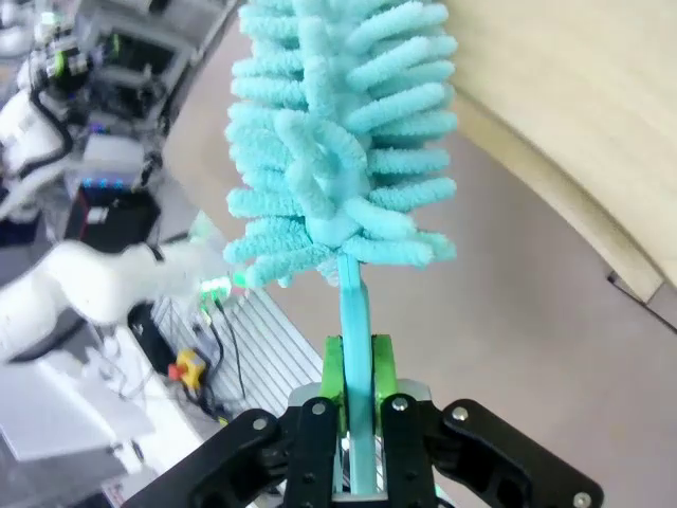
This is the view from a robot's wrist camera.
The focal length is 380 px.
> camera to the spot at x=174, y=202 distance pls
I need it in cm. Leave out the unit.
204.6
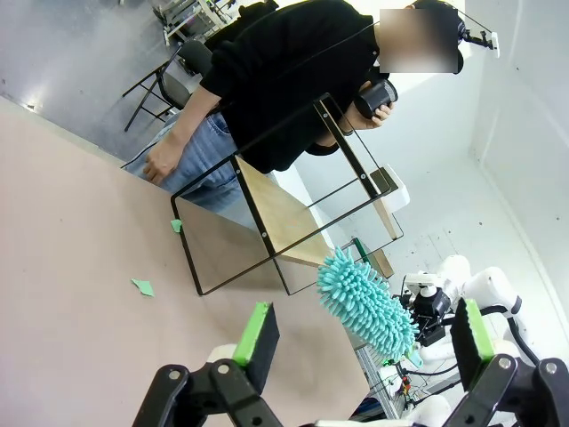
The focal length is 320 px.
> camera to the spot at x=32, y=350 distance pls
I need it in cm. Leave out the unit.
24.7
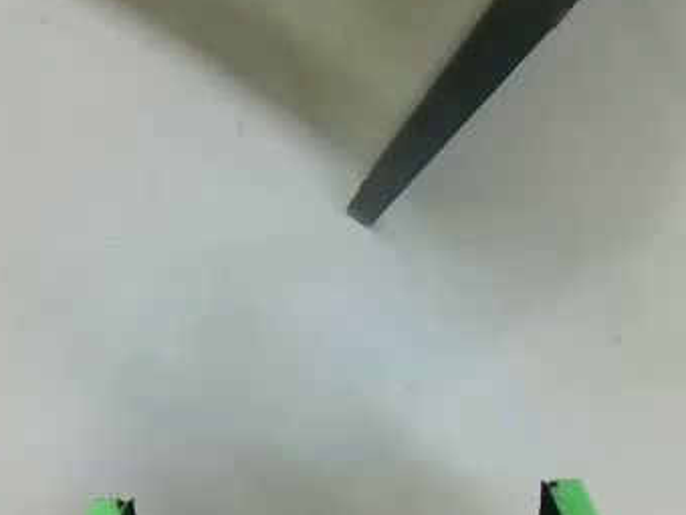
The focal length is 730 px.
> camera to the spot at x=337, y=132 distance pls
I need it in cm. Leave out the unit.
27.2
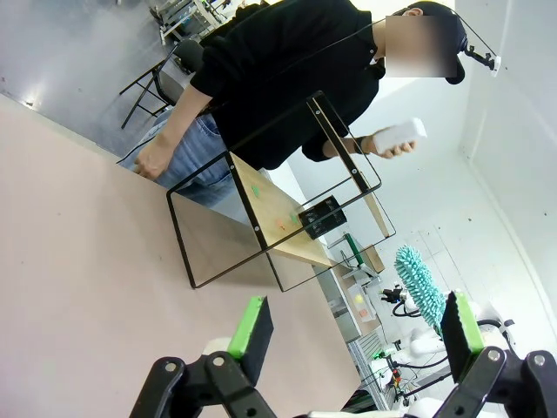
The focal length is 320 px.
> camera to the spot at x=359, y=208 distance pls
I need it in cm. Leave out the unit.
257.7
